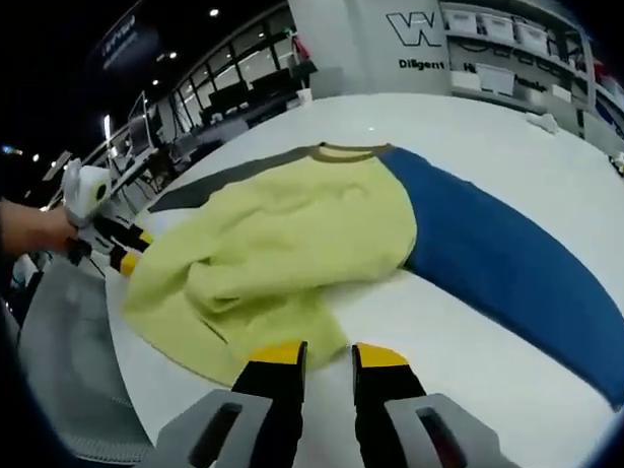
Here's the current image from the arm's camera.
Checking the surface at [157, 263] against the surface at [283, 328], the farther from the camera turns out to be the surface at [157, 263].
Seen from the camera, the surface at [427, 236] lies at a depth of 6.2 in.
The z-distance from the camera to the surface at [377, 243] is 6.1 in.
The scene depth at the surface at [465, 314] is 4.2 in.
The distance of the surface at [503, 311] from the surface at [384, 337] is about 3.4 in.
Along the camera's viewing axis, the surface at [384, 337] is 4.6 in out.
A straight line from the surface at [427, 236] to the surface at [465, 314] would be 2.8 in long.
